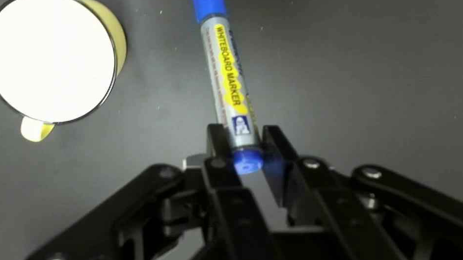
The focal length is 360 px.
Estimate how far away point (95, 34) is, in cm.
25.1
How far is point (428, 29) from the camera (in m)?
0.336
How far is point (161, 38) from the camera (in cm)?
33.7
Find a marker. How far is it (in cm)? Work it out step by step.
Location: (234, 112)
Endpoints: (211, 79), (241, 71)
Apparent size = √((241 − 211)² + (79 − 71)²) = 31 px
Real size ≈ 1.6 cm
Distance from the camera = focal length × real size / apparent size = 360 × 1.6 / 31 = 18.6 cm
